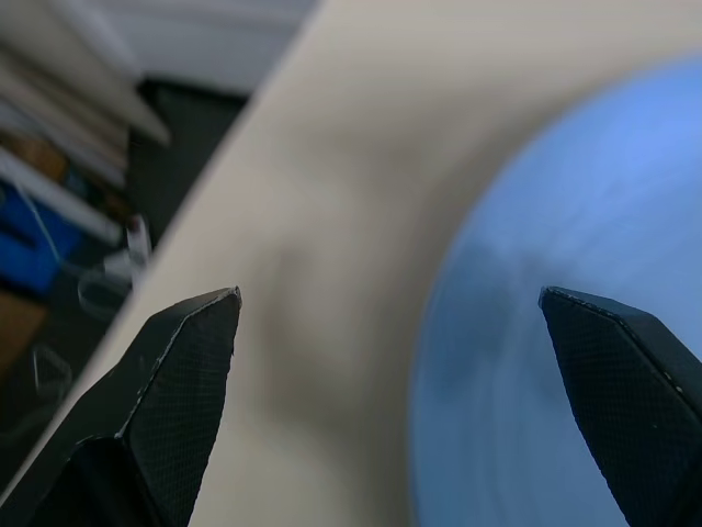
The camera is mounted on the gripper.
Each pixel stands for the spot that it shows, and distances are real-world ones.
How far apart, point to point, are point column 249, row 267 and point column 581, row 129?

10.4 centimeters

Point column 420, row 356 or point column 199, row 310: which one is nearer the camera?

Point column 199, row 310

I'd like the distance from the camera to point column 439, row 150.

14.2 centimeters

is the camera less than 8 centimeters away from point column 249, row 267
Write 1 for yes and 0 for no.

0

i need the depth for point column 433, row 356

10.3 centimeters

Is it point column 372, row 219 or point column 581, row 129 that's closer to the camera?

Point column 581, row 129

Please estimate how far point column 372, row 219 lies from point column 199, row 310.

7.1 centimeters

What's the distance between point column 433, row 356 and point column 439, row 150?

7.1 centimeters

